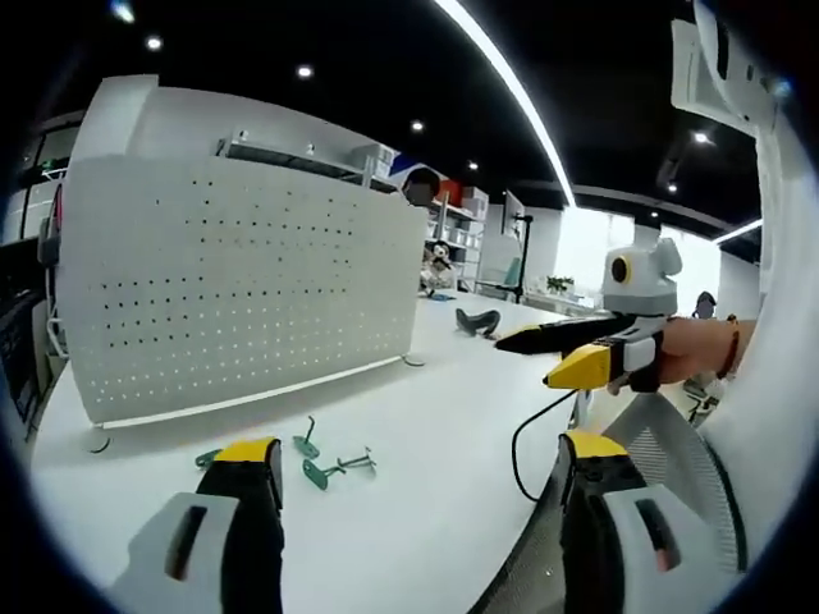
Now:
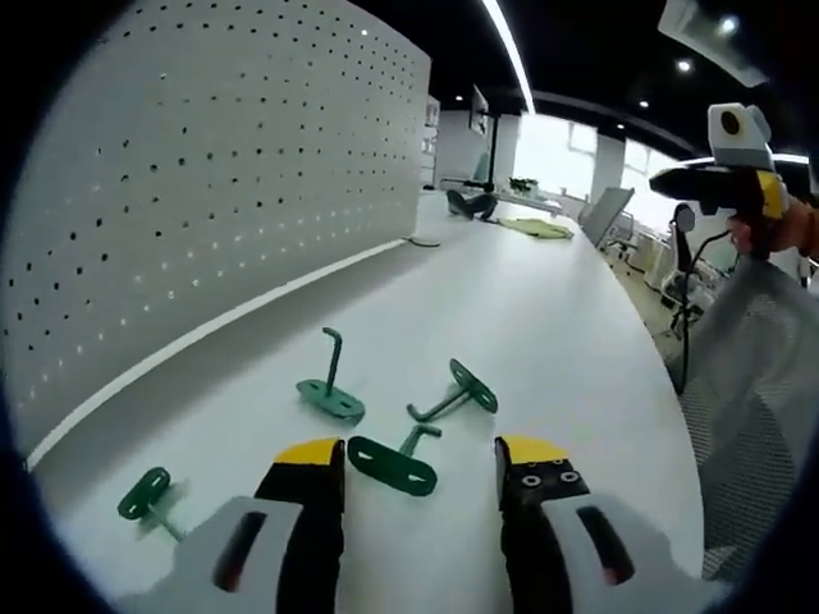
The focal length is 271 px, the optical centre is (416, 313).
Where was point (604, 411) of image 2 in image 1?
[450, 493]
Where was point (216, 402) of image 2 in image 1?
[254, 434]
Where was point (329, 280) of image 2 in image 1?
[332, 384]
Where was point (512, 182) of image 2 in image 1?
[549, 281]
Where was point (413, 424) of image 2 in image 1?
[337, 466]
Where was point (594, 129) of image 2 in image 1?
[631, 219]
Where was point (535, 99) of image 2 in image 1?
[574, 193]
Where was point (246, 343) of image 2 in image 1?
[274, 411]
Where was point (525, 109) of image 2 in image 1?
[566, 203]
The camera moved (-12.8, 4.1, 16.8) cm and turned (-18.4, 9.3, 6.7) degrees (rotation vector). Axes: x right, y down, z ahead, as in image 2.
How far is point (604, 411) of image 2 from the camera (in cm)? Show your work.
Match in image 1: (450, 493)
Lens distortion: too large to triangulate
Depth by eye ≈ 15.4 cm
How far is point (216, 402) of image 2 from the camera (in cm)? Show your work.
Match in image 1: (254, 434)
Lens distortion: too large to triangulate
Depth by eye ≈ 13.5 cm
